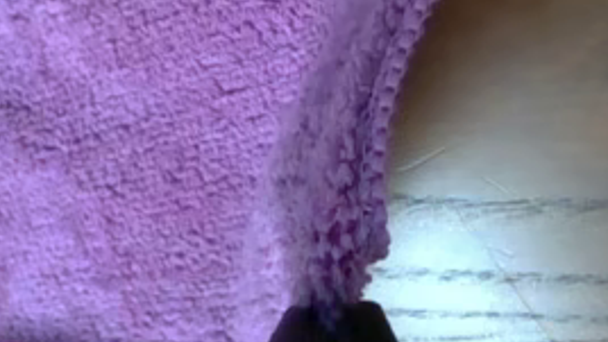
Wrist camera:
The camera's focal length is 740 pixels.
The surface at x=522, y=263 is at a depth of 7 inches.
The z-distance from the camera to the surface at x=584, y=186 is 6 inches.
The distance between the camera and the surface at x=556, y=7 comes out to 6 inches.
The range from the camera to the surface at x=486, y=238 is 7 inches.
Along the camera's viewing axis, the surface at x=291, y=64 is 6 inches out.
Relative to the camera, the surface at x=604, y=164 sits at a depth of 6 inches.
The distance from the camera to the surface at x=466, y=259 is 7 inches.
